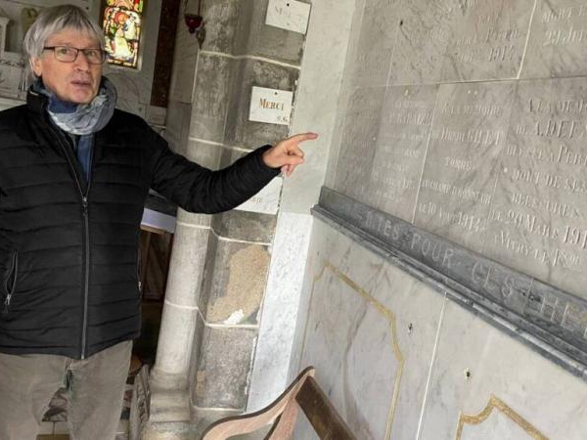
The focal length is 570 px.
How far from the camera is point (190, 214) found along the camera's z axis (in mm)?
2557

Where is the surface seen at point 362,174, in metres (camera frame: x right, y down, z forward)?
(0.25, -0.16, 2.05)

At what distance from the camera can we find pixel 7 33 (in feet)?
18.4

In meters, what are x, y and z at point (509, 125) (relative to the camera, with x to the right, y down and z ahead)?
(0.50, -0.22, 1.31)

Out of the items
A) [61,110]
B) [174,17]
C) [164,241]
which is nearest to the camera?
[61,110]

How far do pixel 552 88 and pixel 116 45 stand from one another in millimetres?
5585

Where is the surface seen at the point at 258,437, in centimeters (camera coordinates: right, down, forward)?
(-16, 98, 256)

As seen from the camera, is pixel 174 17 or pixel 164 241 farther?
pixel 174 17

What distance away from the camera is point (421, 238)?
1588mm

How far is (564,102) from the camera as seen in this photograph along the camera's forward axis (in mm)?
1157

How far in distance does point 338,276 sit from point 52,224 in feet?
3.41

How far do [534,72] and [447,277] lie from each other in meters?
0.52

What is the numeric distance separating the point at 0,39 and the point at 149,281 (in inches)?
114

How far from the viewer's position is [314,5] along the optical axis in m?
2.30

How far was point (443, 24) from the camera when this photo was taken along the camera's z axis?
1.64m

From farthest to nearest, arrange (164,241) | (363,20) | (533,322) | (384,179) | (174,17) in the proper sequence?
(174,17) → (164,241) → (363,20) → (384,179) → (533,322)

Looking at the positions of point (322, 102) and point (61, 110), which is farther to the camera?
point (322, 102)

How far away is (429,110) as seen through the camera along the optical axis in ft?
5.39

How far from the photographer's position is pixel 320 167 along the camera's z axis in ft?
7.95

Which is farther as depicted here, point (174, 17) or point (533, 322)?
point (174, 17)

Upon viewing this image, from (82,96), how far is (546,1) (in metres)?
1.18

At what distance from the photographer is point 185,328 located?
2.65 metres

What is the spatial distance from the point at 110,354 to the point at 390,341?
0.84m
